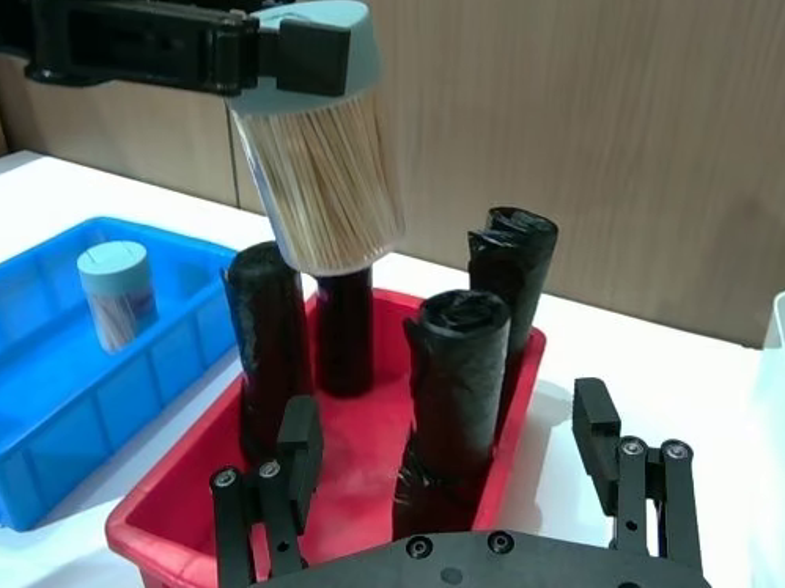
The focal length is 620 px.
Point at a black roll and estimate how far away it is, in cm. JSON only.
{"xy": [263, 285], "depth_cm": 32.8}
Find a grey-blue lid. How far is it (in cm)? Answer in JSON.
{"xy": [112, 266], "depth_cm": 47.1}
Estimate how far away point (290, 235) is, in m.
0.204
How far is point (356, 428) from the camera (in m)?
0.448
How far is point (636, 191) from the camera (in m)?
0.542
